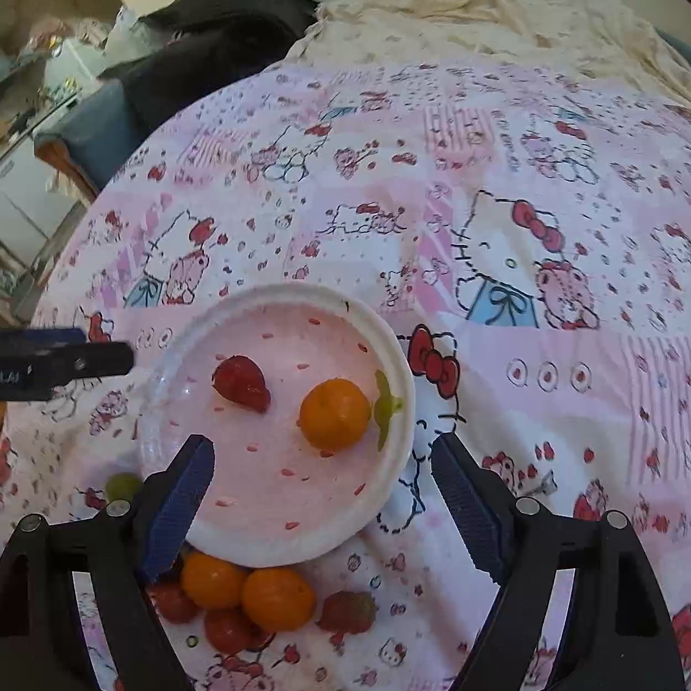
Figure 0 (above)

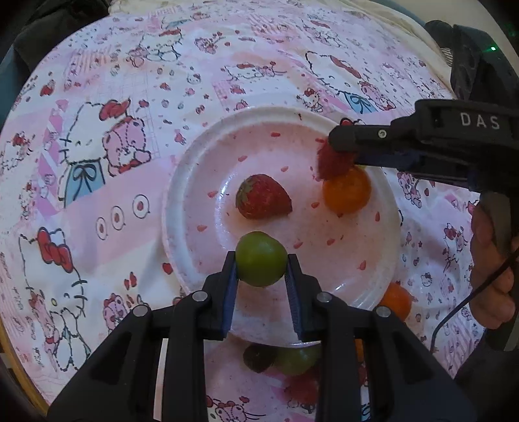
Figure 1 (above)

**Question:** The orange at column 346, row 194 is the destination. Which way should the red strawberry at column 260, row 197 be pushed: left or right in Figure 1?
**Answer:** right

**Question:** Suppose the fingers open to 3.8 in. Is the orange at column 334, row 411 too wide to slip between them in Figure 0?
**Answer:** No.

